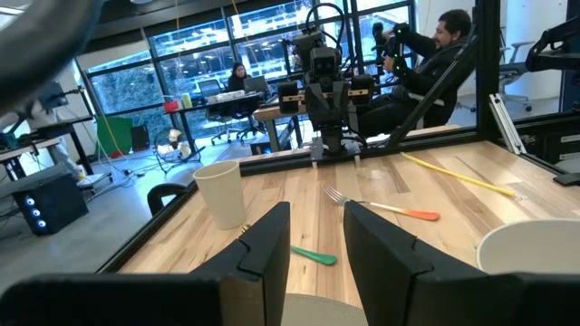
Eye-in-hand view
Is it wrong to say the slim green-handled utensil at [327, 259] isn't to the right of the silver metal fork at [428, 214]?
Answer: no
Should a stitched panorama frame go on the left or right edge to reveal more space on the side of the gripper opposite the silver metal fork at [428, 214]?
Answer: left
